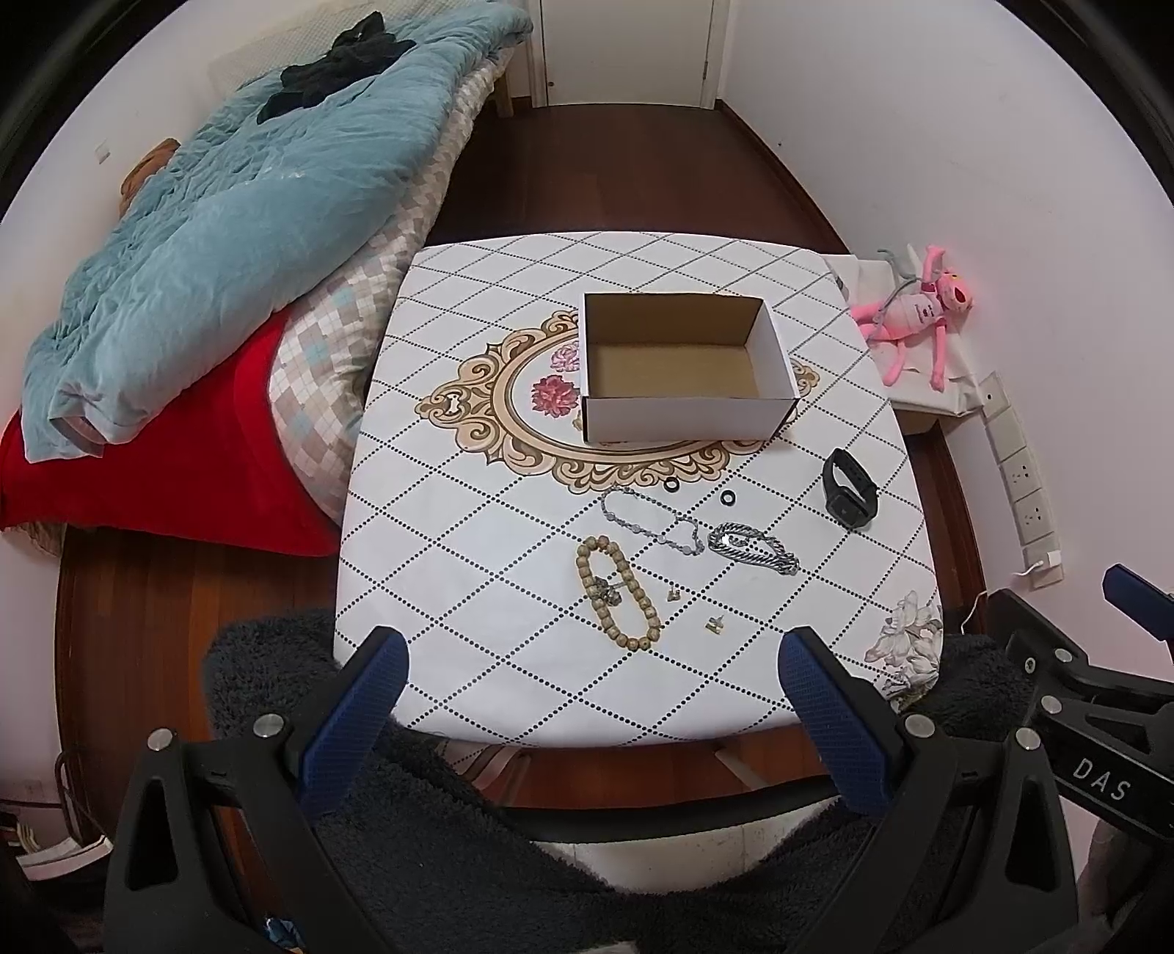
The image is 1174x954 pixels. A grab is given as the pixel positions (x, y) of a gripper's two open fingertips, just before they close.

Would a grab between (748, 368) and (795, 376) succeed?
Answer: Yes

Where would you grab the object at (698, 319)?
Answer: [[552, 343], [614, 354]]

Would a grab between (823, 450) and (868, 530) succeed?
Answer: Yes

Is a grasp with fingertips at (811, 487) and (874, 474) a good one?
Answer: Yes

